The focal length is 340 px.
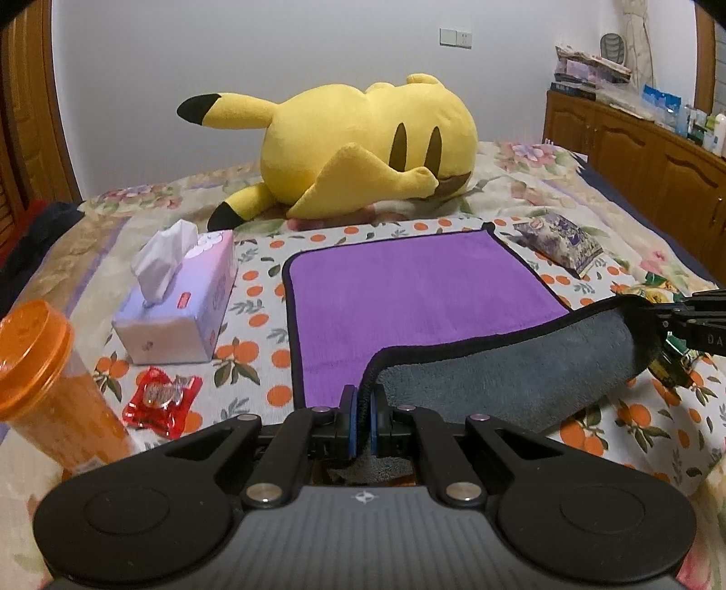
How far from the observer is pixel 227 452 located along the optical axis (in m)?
0.07

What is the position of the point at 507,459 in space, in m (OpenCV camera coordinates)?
(0.033, 0.034, 0.069)

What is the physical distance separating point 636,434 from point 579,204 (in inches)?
23.59

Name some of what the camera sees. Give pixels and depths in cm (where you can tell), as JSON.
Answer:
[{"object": "big yellow plush", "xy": [358, 150], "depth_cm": 41.1}, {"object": "purple towel", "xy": [408, 291], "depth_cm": 35.2}, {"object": "orange cup", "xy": [41, 381]}, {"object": "red candy wrapper", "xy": [161, 402], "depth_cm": 22.6}, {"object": "tissue box", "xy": [181, 304], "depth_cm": 25.3}]

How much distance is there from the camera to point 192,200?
63.8cm

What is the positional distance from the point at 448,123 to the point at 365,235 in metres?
0.25

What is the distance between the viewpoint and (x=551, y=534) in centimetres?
4.2

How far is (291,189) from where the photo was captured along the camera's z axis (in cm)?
50.4

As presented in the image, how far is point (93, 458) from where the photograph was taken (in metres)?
0.15

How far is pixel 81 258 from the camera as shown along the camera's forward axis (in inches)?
16.76

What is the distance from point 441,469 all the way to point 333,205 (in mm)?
461

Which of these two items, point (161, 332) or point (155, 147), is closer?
point (161, 332)

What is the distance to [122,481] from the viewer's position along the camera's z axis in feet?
0.17

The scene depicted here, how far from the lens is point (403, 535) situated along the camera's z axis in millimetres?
49

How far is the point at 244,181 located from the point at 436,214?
44.8cm

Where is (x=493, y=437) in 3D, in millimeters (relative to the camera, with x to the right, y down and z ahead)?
(34, 32, 80)

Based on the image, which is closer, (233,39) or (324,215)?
(324,215)

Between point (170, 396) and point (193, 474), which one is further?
point (170, 396)
